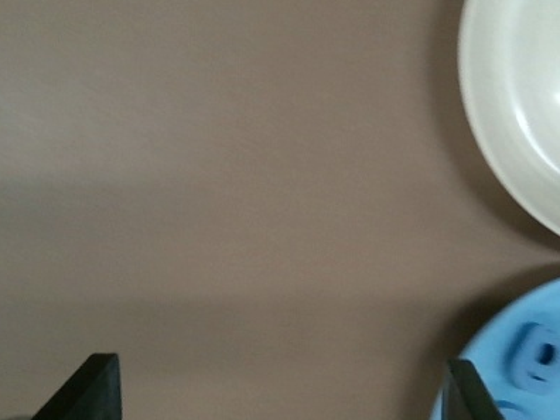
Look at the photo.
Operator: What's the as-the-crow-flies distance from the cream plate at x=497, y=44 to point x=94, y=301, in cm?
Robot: 24.4
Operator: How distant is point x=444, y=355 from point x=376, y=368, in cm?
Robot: 3.6
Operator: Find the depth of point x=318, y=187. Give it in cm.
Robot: 28.1
